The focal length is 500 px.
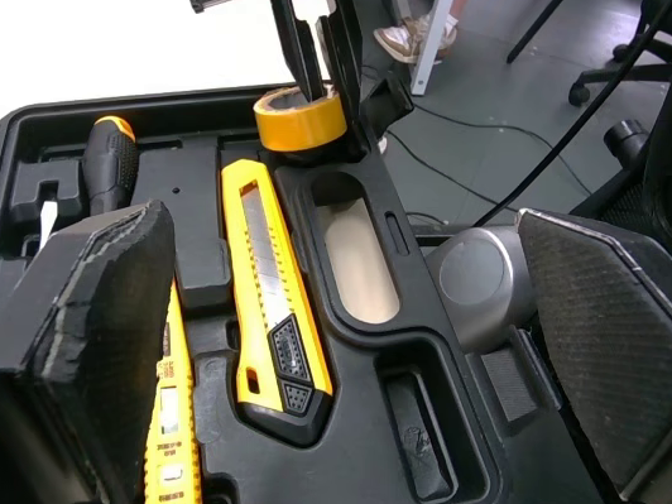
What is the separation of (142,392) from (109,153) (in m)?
0.18

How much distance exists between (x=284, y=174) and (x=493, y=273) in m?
0.18

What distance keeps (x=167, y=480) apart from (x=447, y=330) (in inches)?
4.65

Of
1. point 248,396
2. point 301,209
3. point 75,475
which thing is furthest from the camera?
point 301,209

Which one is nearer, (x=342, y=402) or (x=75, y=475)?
(x=75, y=475)

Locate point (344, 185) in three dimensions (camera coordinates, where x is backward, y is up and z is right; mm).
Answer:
(-251, 34, 4)

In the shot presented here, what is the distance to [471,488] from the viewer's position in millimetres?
175

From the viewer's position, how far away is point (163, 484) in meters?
0.16

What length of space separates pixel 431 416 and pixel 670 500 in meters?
0.14

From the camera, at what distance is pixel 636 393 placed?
0.223 feet

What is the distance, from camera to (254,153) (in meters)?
0.26

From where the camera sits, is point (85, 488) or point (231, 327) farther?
point (231, 327)

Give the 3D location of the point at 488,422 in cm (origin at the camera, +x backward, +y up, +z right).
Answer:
(-18.1, -6.2, 5.5)

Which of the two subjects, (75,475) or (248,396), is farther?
(248,396)

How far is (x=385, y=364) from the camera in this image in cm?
20.4

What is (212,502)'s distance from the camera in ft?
0.55

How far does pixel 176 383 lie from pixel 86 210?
9.5 centimetres

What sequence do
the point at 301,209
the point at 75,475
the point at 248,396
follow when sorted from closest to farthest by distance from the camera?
the point at 75,475
the point at 248,396
the point at 301,209

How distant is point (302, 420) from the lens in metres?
0.18

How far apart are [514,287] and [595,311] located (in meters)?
0.29

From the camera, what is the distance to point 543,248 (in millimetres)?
93

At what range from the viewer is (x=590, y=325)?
0.08m

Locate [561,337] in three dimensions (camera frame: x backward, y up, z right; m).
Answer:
(-0.087, -0.015, 0.039)
